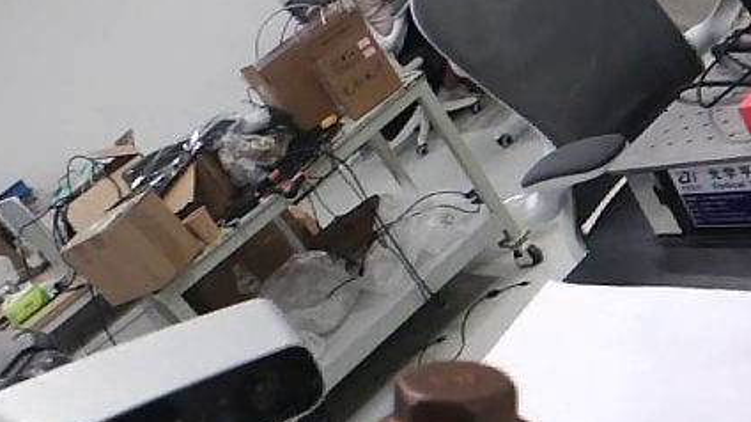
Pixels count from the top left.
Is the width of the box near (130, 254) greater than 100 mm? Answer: Yes
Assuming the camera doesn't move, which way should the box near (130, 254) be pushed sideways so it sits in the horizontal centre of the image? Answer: Right
